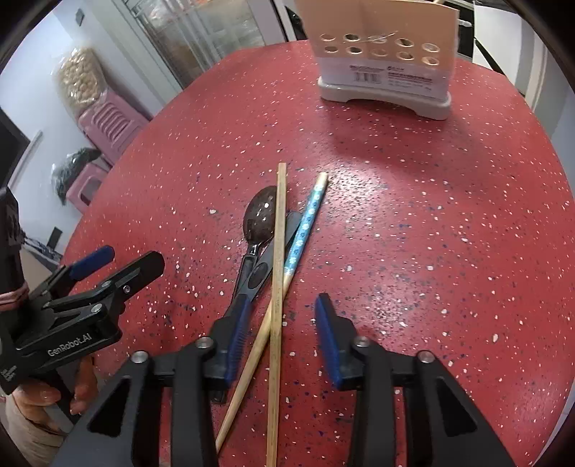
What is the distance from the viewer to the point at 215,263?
16.1 cm

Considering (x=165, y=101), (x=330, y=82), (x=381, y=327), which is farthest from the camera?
(x=165, y=101)

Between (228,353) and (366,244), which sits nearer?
(228,353)

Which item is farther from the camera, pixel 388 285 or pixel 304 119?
pixel 304 119

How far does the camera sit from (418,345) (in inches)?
3.90

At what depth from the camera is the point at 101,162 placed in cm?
95.8

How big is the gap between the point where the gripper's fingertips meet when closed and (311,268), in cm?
3.0

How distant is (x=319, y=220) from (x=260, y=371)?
10.6cm

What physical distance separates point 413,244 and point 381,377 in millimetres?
96

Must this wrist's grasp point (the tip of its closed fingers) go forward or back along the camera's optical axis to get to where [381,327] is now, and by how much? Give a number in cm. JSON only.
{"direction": "back", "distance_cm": 1.8}

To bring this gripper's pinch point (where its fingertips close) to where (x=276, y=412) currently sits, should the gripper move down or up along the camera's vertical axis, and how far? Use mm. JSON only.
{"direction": "down", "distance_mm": 62}

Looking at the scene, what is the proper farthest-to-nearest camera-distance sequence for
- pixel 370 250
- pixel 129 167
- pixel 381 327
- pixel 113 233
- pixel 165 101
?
1. pixel 165 101
2. pixel 129 167
3. pixel 113 233
4. pixel 370 250
5. pixel 381 327

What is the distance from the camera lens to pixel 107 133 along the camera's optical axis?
88.0cm

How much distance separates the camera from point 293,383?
11.1 centimetres

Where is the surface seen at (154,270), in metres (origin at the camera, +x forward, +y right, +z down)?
(0.131, -0.085, 0.017)

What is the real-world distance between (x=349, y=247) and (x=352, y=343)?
0.073 m

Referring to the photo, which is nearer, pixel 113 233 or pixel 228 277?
pixel 228 277

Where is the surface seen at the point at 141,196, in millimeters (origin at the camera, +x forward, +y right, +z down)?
(240, -182, -64)

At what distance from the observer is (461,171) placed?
0.131 metres

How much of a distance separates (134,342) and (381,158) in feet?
0.870

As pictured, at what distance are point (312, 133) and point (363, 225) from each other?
0.110 meters

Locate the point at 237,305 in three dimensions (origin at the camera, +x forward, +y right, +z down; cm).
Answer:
(10.4, -2.1, 2.9)

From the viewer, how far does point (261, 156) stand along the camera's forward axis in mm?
196

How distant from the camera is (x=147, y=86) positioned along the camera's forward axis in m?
0.742

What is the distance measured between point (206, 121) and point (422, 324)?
334 millimetres

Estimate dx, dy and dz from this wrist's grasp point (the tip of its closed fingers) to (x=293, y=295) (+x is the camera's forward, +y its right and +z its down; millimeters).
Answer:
(5, 6, -6)

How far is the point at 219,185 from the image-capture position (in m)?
0.196
